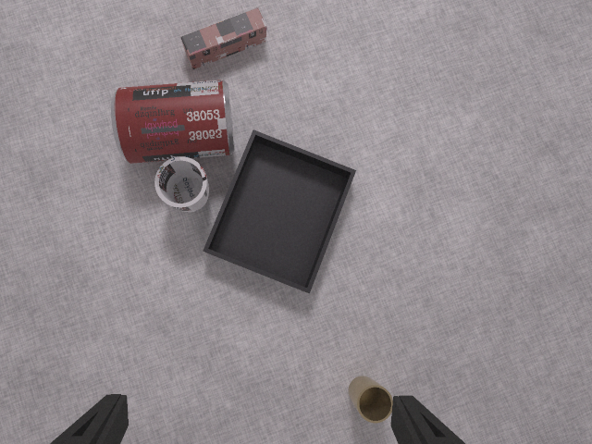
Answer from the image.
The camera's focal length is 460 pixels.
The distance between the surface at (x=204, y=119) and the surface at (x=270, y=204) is 4.6 inches.
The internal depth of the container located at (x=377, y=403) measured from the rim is 1.7 inches.
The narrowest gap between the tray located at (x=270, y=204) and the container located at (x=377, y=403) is 3.9 inches.
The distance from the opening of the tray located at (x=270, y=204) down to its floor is 1.0 inches.
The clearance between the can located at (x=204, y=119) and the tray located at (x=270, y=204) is 0.4 inches.
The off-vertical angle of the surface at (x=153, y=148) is 32°.
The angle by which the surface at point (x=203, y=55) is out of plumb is 1°.
